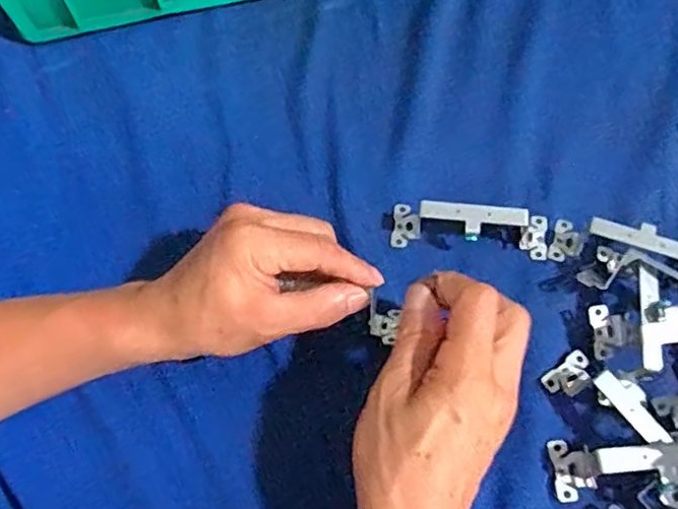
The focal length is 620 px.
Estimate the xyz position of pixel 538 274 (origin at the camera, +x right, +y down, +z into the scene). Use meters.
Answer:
(0.133, 0.014, 0.410)

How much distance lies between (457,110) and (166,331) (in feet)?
0.902

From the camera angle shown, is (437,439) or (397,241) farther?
(397,241)

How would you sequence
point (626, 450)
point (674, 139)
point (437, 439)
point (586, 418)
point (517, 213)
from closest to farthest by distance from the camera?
point (437, 439), point (626, 450), point (586, 418), point (517, 213), point (674, 139)

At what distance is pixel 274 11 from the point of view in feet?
1.719

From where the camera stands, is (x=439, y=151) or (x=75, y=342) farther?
(x=439, y=151)

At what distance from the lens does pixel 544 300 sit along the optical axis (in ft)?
1.315

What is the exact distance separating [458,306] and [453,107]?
0.228 m

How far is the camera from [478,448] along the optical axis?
0.291 meters

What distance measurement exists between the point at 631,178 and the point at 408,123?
0.168 metres

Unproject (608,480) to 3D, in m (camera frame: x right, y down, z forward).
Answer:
(0.154, 0.129, 0.350)

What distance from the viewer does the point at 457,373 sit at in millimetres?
287

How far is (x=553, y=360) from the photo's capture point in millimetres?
380

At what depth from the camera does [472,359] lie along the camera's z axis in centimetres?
28.9

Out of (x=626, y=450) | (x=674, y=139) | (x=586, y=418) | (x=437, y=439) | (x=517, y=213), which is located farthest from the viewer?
(x=674, y=139)

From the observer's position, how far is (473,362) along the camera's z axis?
28.8cm

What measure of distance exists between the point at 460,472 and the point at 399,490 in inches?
1.18

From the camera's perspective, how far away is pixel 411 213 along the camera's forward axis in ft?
1.432

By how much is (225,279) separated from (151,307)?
0.049m

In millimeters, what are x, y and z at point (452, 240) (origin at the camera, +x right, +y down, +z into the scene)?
(79, -10, 425)

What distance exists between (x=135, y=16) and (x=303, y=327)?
33.1 centimetres

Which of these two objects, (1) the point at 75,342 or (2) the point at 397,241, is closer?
(1) the point at 75,342

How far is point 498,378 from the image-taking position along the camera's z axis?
0.981 ft
